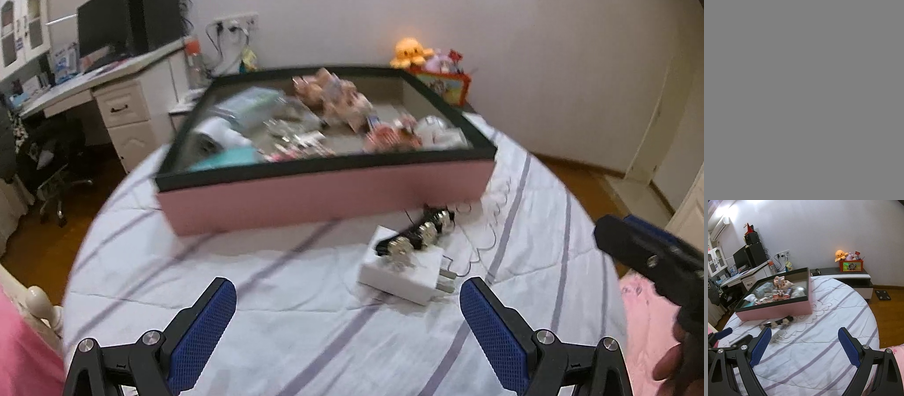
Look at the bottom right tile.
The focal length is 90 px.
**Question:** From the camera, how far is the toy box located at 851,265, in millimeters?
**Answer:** 1062 millimeters.

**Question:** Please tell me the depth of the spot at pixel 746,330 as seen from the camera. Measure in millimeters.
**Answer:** 249 millimeters.

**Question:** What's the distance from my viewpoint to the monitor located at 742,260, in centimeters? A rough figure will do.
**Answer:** 139 centimeters.

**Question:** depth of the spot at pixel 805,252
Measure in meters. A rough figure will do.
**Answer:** 1.31 meters.

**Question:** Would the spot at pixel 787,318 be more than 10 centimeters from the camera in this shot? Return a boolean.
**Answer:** True

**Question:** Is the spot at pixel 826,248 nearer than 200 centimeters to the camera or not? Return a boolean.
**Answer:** True

